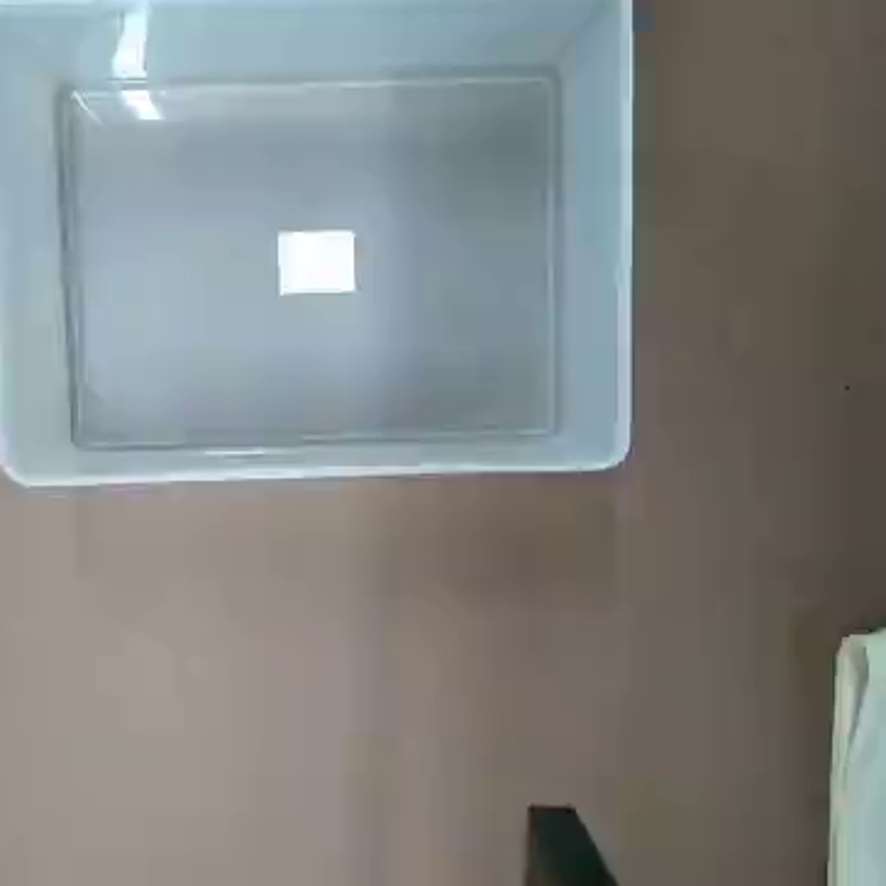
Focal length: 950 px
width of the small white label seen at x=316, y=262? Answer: Roughly 4.6 cm
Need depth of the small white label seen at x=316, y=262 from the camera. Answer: Roughly 57.1 cm
